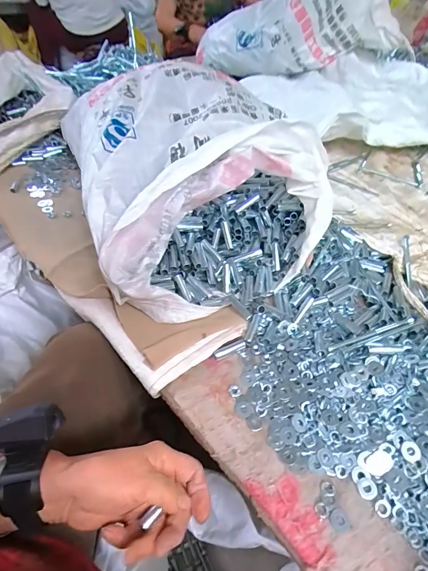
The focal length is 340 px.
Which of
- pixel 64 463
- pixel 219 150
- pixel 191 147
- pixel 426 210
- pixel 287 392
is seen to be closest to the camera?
pixel 64 463

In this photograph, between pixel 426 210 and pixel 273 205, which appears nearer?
pixel 273 205

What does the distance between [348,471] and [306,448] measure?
0.150 feet

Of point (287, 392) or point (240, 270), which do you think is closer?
point (287, 392)

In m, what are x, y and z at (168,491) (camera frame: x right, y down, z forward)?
(-0.041, 0.185, 0.305)

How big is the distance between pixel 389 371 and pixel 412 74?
1.093 metres

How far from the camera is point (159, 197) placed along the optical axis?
43.3 centimetres

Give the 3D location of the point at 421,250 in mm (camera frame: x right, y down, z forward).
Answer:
(379, -64, 620)

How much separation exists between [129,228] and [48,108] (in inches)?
18.43

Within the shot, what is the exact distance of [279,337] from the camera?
47.1cm

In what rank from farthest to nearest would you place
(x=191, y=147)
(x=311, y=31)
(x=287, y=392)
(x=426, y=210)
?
(x=311, y=31)
(x=426, y=210)
(x=191, y=147)
(x=287, y=392)

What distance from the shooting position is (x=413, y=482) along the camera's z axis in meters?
0.338

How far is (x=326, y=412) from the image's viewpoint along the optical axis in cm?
38.1

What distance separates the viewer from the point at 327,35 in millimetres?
912

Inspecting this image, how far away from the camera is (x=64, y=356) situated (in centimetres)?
43.4

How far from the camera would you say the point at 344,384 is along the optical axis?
0.405m

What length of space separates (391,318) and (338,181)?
0.418m

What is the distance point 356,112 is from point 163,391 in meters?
0.716

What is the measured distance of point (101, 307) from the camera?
46.4 centimetres

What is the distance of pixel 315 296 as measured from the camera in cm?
50.8

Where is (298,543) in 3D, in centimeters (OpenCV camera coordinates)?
(7.6, 23.3, 30.6)

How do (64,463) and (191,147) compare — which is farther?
(191,147)

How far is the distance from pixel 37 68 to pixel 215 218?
565 millimetres
